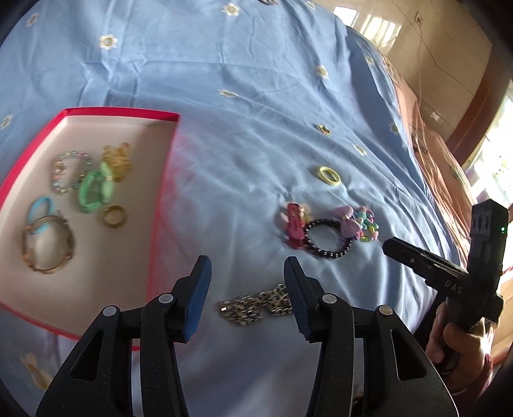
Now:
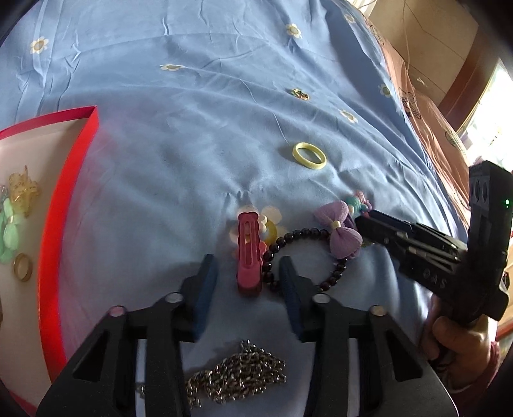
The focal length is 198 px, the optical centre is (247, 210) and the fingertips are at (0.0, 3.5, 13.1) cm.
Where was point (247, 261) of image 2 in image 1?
[295, 227]
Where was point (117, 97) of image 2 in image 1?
[193, 111]
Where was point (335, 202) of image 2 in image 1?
[345, 206]
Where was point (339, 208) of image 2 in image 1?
[348, 210]
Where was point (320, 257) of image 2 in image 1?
[334, 237]
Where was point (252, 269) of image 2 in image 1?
[299, 231]
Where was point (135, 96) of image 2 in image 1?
[208, 114]
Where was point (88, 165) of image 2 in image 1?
[175, 157]
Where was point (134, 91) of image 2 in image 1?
[206, 109]
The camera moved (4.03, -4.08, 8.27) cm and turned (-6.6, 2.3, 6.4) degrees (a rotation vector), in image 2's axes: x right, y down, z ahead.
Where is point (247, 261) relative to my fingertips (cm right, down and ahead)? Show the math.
In image 1: (295, 227)
Lens distortion: small
With the camera's turn undone = (295, 227) rotated by (6.6, -2.3, -6.4) degrees = (287, 199)
Shift in y = 199 - 261 = -62 px
Pixels from centre = 199 - 210 = -11 px
Depth = (focal length * move down - pixels from centre * move ahead) / shift = (198 * (-4.08) - (-11) * 8.27) / (-62) = (-807.84 - (-90.97)) / (-62) = -716.87 / (-62) = 11.6 cm
Right of the camera = (x - centre x) * depth / focal length = (247 - 247) * 11.6 / 198 = 0.0 cm
Down from the camera = (y - centre y) * depth / focal length = (261 - 210) * 11.6 / 198 = 3.0 cm
Offset = (right, down, depth) - fingertips = (0.0, 3.0, 11.6) - (0.0, 3.5, 13.1) = (0.0, -0.5, -1.5) cm
Is that point where the fingertips would close? yes
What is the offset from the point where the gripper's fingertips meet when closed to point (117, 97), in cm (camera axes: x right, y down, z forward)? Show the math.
In image 1: (193, 111)
Lens distortion: too large to triangulate
Depth by eye ~ 17.6 cm
Right of the camera ~ -16.1 cm
Down from the camera ~ -14.0 cm
Offset = (right, down, depth) - fingertips = (-16.1, -14.0, 17.6) - (0.0, 3.5, 13.1) = (-16.1, -17.5, 4.5) cm
Is that point where the fingertips would close? no
